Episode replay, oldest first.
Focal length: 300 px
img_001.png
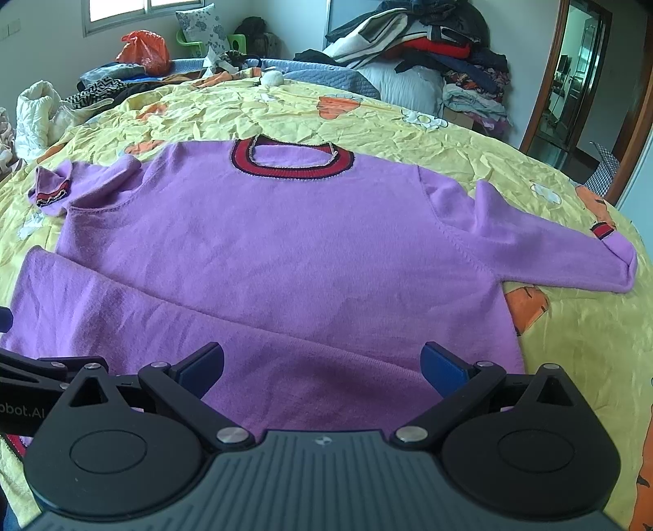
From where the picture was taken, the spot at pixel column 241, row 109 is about 54.7 centimetres away.
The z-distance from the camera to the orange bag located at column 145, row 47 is 102.6 centimetres.
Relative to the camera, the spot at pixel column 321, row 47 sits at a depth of 212.4 centimetres.
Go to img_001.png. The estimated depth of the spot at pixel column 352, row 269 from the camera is 26.6 centimetres.
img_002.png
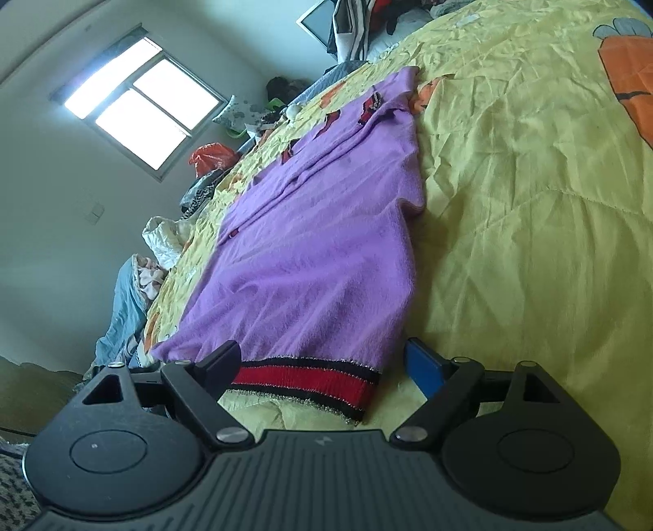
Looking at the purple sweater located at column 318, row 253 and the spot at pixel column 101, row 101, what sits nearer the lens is the purple sweater located at column 318, row 253.
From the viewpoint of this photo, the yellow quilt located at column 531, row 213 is 13.1 centimetres away.
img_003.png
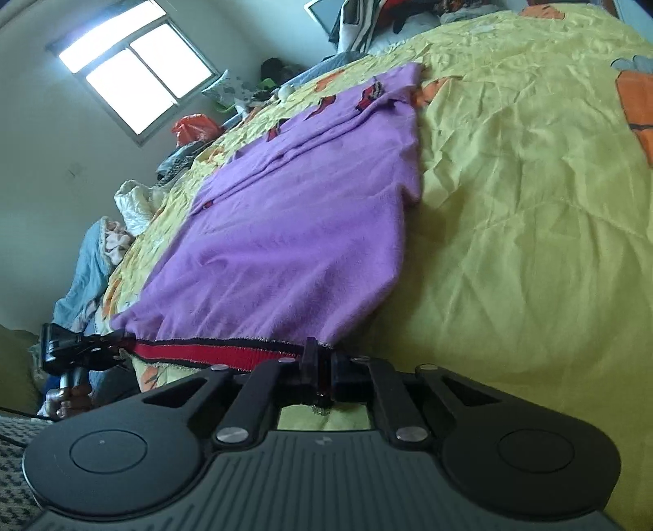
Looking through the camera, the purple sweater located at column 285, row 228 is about 23.4 centimetres away.
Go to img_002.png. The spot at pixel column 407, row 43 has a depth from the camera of 55.0 centimetres.
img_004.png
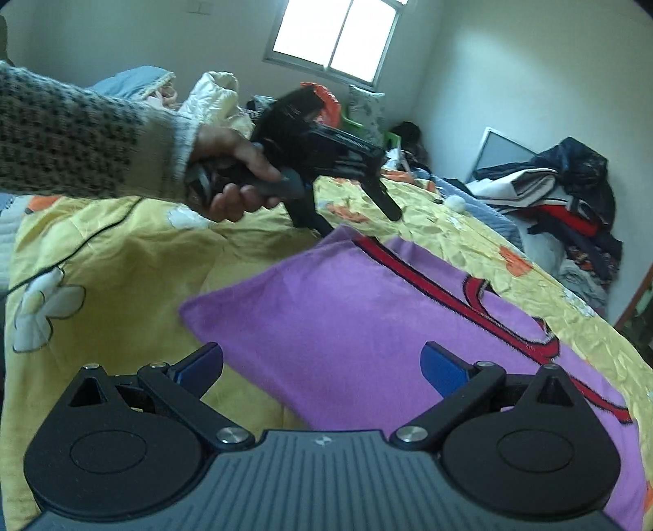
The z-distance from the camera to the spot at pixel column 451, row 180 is 202.1 centimetres.
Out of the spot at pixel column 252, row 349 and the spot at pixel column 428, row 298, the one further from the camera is the spot at pixel column 428, row 298.
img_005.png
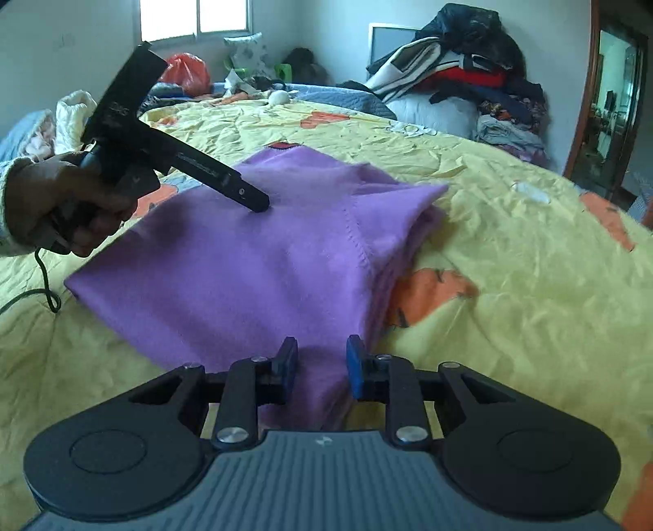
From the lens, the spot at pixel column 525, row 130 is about 143.2 centimetres away.
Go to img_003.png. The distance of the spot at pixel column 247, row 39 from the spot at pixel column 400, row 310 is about 362.9 centimetres.
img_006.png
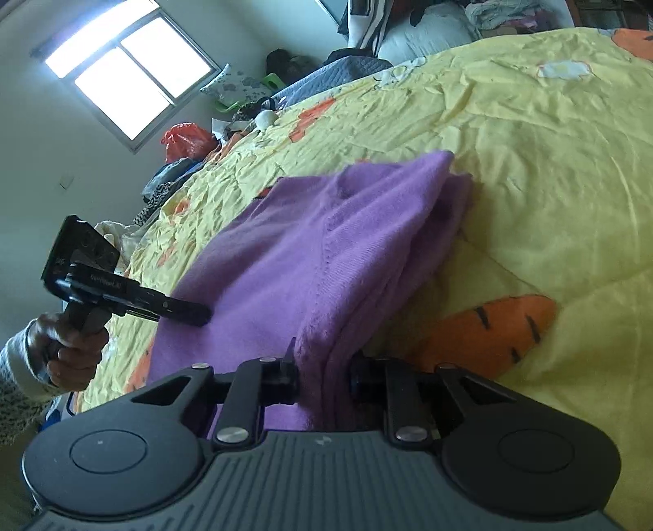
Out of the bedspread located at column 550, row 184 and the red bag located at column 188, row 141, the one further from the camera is the red bag.
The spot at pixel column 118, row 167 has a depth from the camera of 185.3 centimetres.
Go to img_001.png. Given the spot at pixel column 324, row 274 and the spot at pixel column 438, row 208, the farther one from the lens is the spot at pixel column 438, row 208.
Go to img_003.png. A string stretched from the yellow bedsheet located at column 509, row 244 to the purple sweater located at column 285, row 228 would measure 16.1 centimetres.
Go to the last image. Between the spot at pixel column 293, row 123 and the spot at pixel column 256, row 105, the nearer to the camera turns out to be the spot at pixel column 293, row 123.
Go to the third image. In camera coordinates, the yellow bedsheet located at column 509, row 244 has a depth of 13.0 centimetres.
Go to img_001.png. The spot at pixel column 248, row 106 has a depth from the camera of 55.5 centimetres.
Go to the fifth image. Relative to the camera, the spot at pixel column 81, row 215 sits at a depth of 18.9 centimetres.
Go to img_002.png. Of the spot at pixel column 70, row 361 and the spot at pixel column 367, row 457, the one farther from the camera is the spot at pixel column 70, row 361.
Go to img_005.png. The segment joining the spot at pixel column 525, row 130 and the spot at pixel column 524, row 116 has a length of 9.1 centimetres.
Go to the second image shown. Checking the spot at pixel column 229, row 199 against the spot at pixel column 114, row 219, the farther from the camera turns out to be the spot at pixel column 114, row 219.
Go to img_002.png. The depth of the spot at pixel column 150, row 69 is 216.3 centimetres.
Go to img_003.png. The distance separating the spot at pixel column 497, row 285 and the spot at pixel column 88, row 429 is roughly 15.5 centimetres.
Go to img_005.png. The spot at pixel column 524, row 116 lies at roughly 138.3 centimetres from the camera.
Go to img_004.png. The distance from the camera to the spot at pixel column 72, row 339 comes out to 15.7 centimetres.
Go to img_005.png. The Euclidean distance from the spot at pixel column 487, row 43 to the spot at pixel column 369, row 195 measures 184.1 centimetres.
